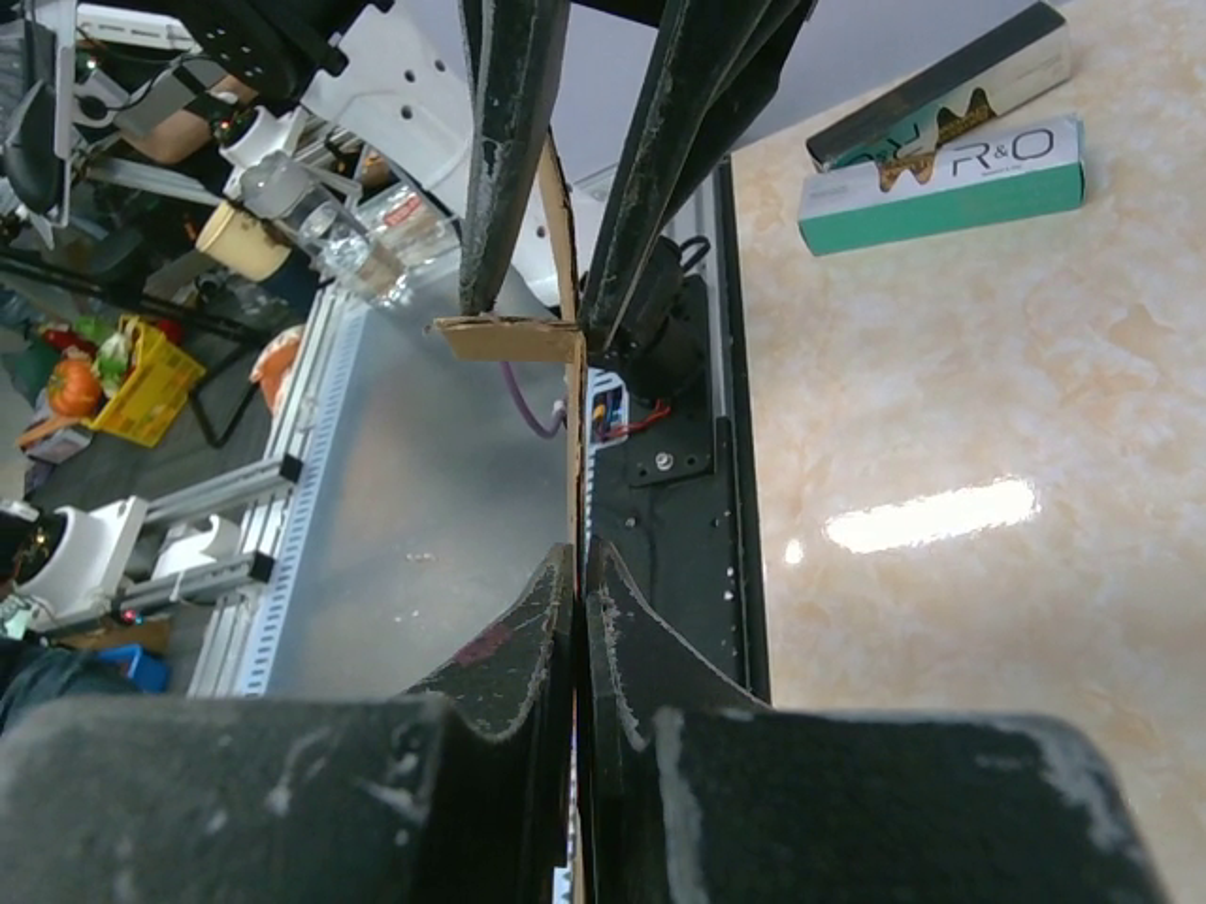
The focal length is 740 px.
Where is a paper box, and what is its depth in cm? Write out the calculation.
Location: (1014, 174)
Endpoints: (935, 152), (951, 230)
Size in pixels = sqrt((951 - 935)^2 + (230 - 152)^2) = 80 px
True size ≈ 5.6 cm
Depth = focal length * true size / size in pixels = 740 * 5.6 / 80 = 51.8 cm
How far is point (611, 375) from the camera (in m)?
0.649
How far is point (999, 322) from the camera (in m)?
0.485
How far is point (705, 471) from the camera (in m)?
0.545
